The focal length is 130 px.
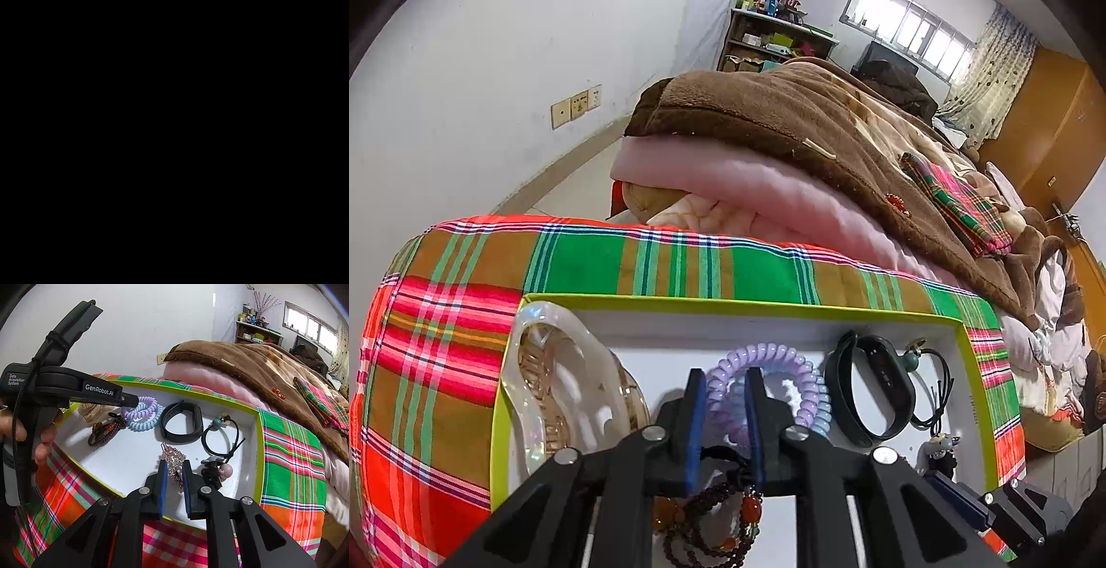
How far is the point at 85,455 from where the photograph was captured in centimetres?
15.2

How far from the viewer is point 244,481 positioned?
12.1 cm

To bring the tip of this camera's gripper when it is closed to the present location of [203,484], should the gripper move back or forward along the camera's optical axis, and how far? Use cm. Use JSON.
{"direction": "back", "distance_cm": 4.4}

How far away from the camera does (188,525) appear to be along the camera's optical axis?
7.8 centimetres

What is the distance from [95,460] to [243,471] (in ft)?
0.581

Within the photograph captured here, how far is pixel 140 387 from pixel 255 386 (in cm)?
27.6

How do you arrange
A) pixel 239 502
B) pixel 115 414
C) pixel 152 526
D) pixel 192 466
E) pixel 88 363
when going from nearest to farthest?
pixel 239 502
pixel 152 526
pixel 192 466
pixel 115 414
pixel 88 363

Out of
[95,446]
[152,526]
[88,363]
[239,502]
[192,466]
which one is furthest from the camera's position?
[88,363]

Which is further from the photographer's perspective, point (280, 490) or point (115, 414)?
point (115, 414)

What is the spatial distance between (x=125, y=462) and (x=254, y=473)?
0.141 meters

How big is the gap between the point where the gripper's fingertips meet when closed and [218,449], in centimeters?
6.0

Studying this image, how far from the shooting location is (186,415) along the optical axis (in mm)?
194

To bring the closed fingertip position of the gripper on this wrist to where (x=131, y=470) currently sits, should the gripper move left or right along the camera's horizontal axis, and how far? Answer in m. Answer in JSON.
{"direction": "left", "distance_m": 0.048}

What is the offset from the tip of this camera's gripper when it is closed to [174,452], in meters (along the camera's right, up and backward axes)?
(0.001, 0.012, -0.016)

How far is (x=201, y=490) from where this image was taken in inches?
2.98

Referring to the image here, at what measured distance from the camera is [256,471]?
0.360 ft

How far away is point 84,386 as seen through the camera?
3.06 inches

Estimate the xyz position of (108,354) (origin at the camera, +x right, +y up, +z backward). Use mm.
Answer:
(-441, 515, -727)

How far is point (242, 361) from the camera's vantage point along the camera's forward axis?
0.337 m

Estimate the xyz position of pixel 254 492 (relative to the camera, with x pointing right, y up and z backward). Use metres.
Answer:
(0.073, -0.056, -0.095)

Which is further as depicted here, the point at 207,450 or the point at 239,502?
the point at 207,450

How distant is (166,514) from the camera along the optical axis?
10.7 centimetres

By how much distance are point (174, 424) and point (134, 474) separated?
8.5 cm

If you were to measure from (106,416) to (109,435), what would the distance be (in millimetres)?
52

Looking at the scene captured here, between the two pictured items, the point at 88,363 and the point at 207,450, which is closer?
the point at 207,450

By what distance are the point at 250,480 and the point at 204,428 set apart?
0.090m

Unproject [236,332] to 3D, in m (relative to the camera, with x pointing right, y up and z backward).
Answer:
(0.986, 1.528, -1.517)
